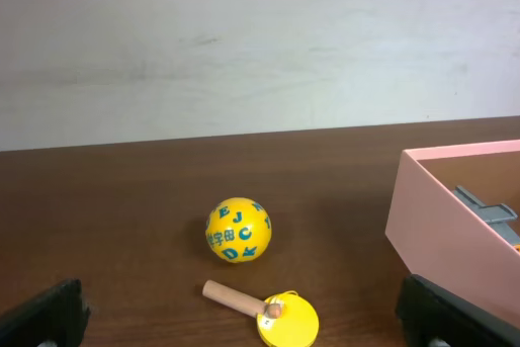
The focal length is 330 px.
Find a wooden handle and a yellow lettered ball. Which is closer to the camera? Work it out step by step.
Wooden handle: pixel (251, 307), depth ~ 27.5 cm
Yellow lettered ball: pixel (238, 226), depth ~ 32.0 cm
Depths: 27.5 < 32.0
Closer to the camera: wooden handle
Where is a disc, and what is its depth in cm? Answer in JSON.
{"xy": [287, 332], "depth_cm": 25.6}
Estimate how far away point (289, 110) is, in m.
0.604
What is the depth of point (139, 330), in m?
0.275
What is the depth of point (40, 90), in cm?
56.1
